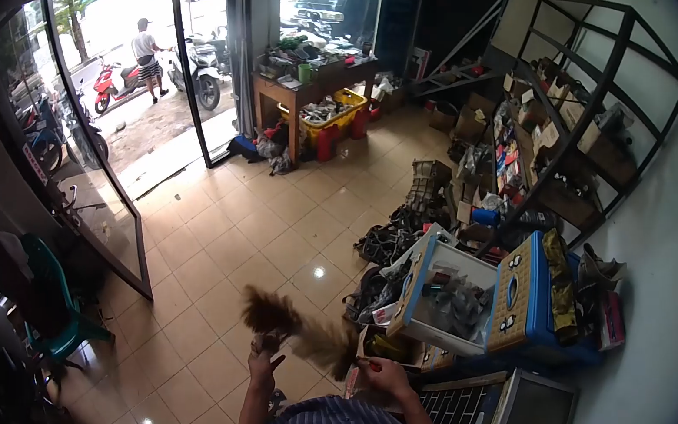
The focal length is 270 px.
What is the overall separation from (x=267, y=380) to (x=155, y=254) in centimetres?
182.9

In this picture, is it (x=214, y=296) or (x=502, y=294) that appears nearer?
(x=502, y=294)

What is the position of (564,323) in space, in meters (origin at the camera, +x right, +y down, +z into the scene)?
(0.646, 0.314, 0.504)

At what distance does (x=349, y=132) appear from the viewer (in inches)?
109.08

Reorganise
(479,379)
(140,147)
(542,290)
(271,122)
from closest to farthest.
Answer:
(542,290) → (479,379) → (271,122) → (140,147)

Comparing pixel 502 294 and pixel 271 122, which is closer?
pixel 502 294

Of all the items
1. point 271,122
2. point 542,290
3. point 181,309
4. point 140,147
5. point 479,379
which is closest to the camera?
point 542,290

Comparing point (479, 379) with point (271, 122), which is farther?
point (271, 122)

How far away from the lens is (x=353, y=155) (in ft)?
9.31

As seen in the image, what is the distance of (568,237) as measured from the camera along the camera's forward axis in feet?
3.13

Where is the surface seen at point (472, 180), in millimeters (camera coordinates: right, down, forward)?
(1346, -314, 2452)

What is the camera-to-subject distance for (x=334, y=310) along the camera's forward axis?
1.62m

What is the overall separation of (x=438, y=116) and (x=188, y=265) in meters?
3.46

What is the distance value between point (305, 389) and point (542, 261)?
1.38 meters

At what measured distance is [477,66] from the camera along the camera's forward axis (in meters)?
3.24

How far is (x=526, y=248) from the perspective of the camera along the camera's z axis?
2.556ft

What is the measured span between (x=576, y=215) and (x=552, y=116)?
0.47 metres

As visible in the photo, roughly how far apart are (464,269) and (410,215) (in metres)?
1.08

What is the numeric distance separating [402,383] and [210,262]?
1.71 metres

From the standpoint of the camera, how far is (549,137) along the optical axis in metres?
1.06

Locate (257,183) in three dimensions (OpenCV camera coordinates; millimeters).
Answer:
(-753, -261, 2382)

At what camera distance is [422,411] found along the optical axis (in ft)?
1.38

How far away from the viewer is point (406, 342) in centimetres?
135.9
